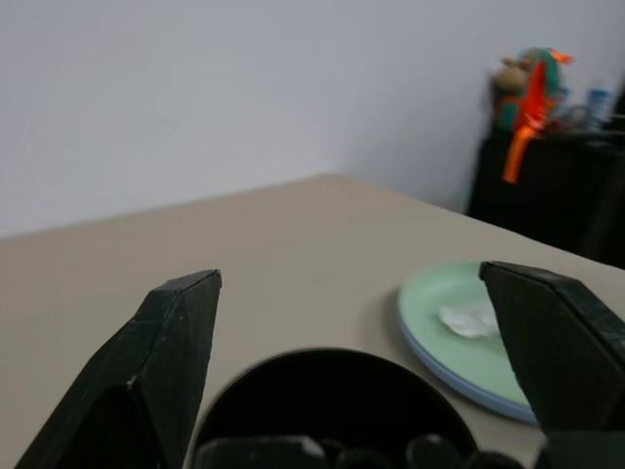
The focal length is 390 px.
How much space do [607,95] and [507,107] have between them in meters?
0.34

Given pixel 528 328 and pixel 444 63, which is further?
pixel 444 63

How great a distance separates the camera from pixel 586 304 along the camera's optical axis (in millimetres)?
70

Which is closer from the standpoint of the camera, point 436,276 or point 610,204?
point 436,276

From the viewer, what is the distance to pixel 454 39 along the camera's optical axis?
85.7 cm

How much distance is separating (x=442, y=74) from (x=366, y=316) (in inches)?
28.42

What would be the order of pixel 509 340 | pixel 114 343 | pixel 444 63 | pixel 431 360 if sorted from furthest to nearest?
pixel 444 63
pixel 431 360
pixel 509 340
pixel 114 343

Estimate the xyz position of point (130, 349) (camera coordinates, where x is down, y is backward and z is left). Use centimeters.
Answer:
(1.9, -6.4, 3.0)

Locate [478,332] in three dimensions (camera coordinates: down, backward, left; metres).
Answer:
(0.083, -0.334, -0.144)

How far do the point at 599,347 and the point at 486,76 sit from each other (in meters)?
1.06

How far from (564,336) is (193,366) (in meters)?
0.07

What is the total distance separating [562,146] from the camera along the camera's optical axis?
93.1cm

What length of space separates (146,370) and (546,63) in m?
1.16

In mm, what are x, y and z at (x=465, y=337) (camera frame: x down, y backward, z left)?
(86, -329, -131)

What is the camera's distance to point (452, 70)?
89.1cm

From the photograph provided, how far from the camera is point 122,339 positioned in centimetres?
6.6

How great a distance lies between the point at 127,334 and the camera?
6.7cm

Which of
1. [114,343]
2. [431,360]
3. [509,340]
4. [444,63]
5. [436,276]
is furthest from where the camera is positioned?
[444,63]

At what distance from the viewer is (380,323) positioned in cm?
36.4

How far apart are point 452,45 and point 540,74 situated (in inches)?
10.55

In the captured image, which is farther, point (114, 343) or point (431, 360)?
point (431, 360)

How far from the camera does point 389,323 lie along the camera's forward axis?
0.36m

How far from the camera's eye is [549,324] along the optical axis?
2.96 inches
